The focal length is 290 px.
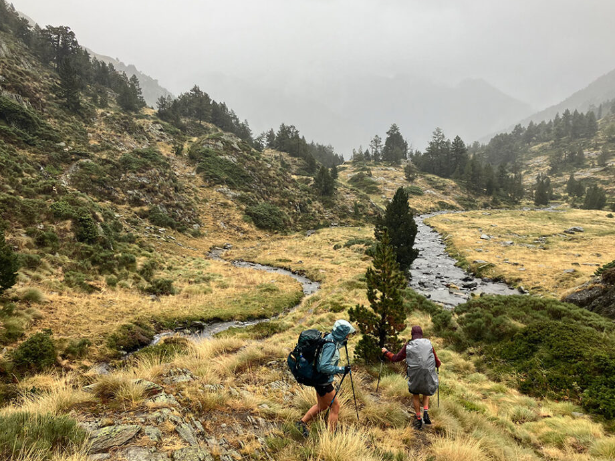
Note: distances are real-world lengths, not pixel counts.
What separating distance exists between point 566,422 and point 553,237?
43121 millimetres

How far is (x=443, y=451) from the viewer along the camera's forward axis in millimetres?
5326

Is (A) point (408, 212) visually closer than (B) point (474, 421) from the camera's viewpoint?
No

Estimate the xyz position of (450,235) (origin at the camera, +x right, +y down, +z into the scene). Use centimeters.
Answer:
(2207, 75, 4367)

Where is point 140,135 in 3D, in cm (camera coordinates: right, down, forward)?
(-3063, -1758, 5482)

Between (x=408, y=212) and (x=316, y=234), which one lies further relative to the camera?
(x=316, y=234)

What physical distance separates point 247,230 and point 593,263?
1630 inches

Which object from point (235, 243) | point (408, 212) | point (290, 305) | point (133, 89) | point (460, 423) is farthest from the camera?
point (133, 89)

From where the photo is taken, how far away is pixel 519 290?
2174 cm

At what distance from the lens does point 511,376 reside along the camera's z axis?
402 inches

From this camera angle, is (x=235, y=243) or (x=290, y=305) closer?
(x=290, y=305)

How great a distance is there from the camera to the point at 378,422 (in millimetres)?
6461

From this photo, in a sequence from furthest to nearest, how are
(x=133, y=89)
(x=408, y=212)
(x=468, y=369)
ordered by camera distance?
(x=133, y=89)
(x=408, y=212)
(x=468, y=369)

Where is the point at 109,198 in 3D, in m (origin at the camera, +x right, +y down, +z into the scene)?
(-23.75, -3.88, 36.33)

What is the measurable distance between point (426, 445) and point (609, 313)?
13812mm

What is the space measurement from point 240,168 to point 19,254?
4625 cm

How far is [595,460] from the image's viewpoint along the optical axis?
583cm

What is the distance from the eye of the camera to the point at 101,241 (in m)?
22.7

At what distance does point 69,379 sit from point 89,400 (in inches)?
64.9

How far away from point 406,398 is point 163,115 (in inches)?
3180

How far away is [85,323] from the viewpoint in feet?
45.2

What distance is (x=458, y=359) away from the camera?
11878mm

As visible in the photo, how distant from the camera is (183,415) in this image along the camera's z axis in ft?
17.8
